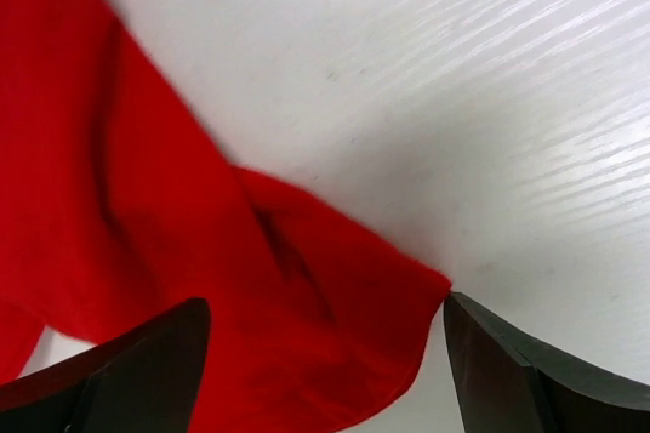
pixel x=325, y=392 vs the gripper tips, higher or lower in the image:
lower
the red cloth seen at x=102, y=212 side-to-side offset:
left 7.8 cm
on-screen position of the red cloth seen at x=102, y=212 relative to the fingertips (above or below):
above
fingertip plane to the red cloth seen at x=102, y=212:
3.4 cm
